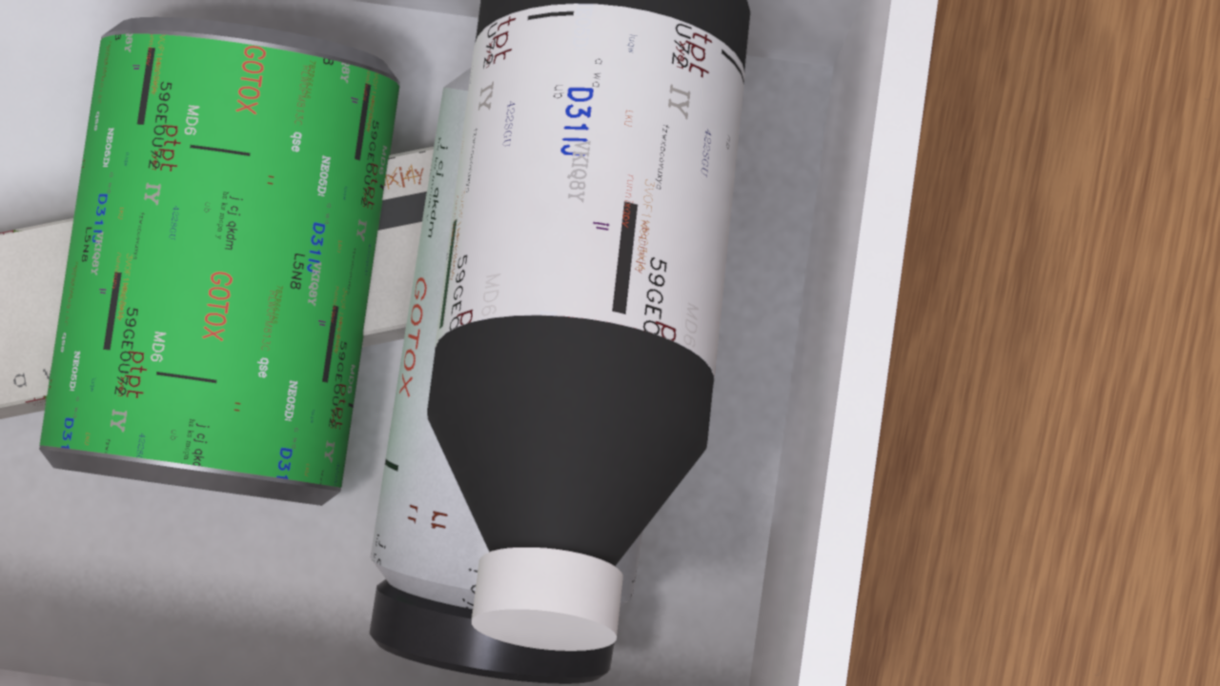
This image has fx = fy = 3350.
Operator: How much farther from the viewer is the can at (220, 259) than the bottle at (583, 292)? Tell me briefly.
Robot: Around 4.1 inches, I think.
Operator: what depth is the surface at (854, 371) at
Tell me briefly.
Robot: Around 25.2 inches.
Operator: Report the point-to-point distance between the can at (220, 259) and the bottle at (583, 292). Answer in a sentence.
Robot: I'd say 5.3 inches.
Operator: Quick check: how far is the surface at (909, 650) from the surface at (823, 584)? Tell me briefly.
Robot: Looks like 8.8 inches.
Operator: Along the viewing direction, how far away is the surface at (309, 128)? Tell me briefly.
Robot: 31.2 inches or so.
